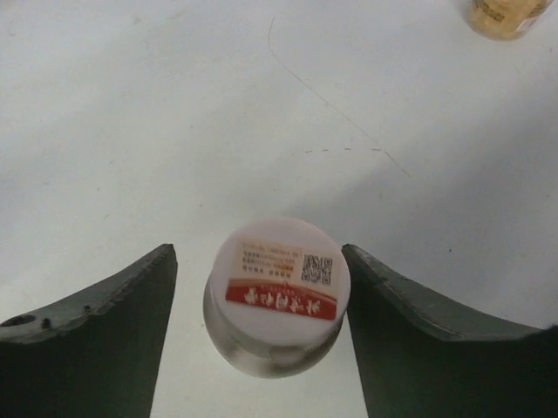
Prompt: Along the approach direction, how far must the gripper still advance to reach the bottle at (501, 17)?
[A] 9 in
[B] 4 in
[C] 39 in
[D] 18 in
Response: [A]

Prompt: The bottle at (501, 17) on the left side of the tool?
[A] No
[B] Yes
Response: [A]

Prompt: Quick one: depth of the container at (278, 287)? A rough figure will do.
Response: 4 in.

